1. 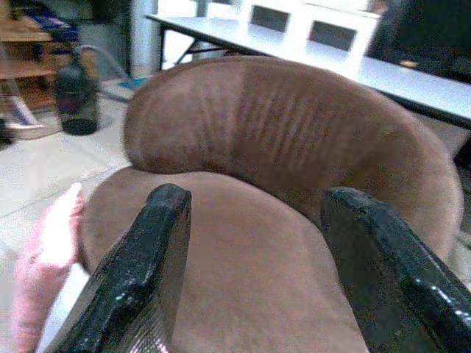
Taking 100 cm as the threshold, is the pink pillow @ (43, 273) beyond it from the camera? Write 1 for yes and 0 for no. 0
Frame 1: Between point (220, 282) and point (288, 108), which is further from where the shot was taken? point (288, 108)
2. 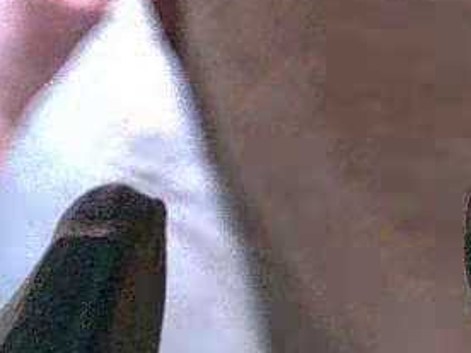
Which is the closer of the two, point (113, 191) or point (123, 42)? point (113, 191)
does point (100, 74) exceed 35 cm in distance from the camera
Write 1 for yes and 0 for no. 0
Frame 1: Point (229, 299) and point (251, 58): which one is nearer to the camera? point (229, 299)
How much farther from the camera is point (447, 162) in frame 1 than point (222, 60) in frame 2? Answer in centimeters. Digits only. 33.5
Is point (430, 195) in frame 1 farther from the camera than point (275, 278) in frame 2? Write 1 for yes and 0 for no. 1
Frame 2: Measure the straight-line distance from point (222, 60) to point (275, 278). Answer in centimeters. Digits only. 9.4
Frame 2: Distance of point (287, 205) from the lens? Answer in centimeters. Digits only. 24.2
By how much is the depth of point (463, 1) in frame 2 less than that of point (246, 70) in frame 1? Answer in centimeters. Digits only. 61.0
